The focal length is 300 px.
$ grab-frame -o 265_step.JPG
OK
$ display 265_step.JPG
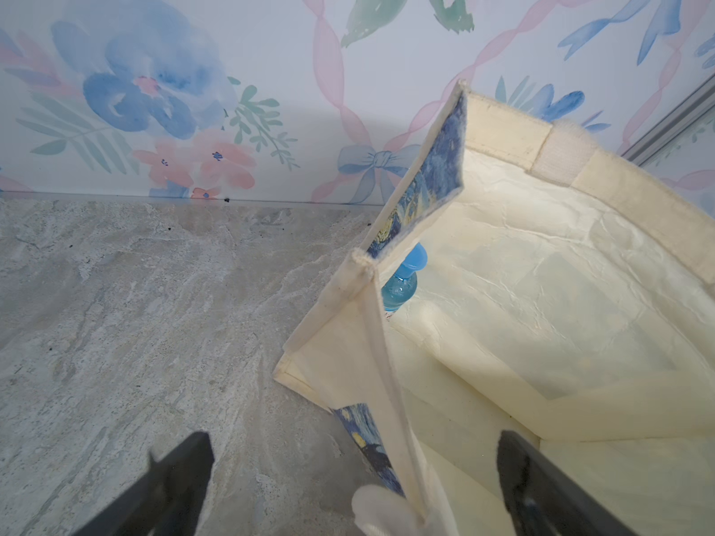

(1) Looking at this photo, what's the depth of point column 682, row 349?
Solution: approx. 0.242 meters
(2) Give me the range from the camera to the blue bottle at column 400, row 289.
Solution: approx. 0.286 meters
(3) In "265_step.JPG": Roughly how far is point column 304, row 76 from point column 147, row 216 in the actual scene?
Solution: approx. 0.264 meters
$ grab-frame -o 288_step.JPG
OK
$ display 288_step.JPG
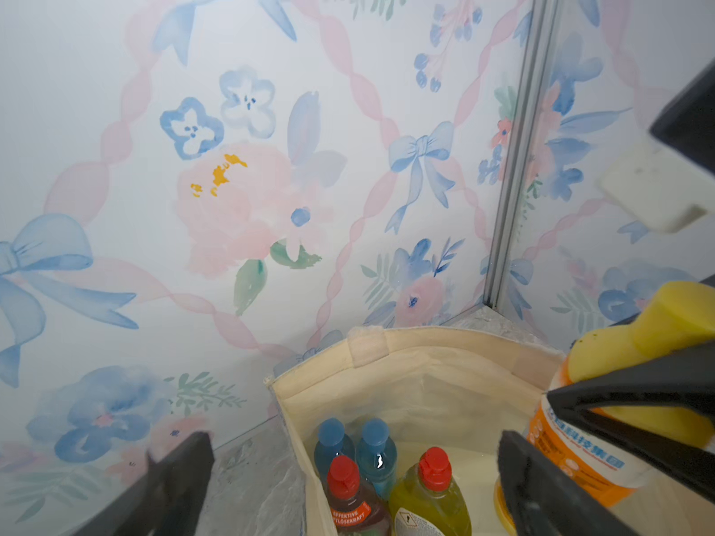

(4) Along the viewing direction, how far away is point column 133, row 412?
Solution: approx. 0.428 meters
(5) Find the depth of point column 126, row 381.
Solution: approx. 0.409 meters
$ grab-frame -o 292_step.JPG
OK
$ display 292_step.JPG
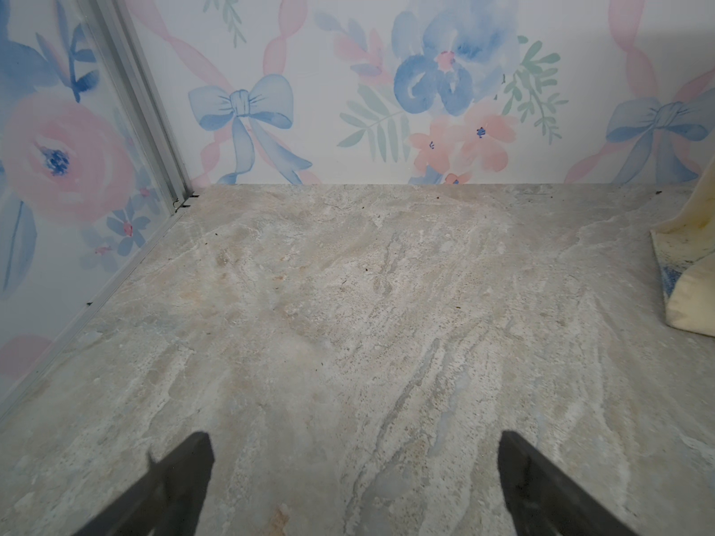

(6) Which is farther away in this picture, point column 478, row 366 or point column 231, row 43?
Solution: point column 231, row 43
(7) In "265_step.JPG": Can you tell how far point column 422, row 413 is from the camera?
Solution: approx. 0.369 meters
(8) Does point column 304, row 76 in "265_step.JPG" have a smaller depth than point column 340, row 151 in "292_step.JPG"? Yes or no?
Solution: yes
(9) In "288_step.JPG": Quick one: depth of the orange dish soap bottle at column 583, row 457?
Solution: approx. 0.160 meters
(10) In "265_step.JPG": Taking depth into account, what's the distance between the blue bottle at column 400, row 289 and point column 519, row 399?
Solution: approx. 0.239 meters
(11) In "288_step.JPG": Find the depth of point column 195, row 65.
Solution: approx. 0.333 meters
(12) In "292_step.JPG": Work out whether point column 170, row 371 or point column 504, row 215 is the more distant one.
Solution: point column 504, row 215
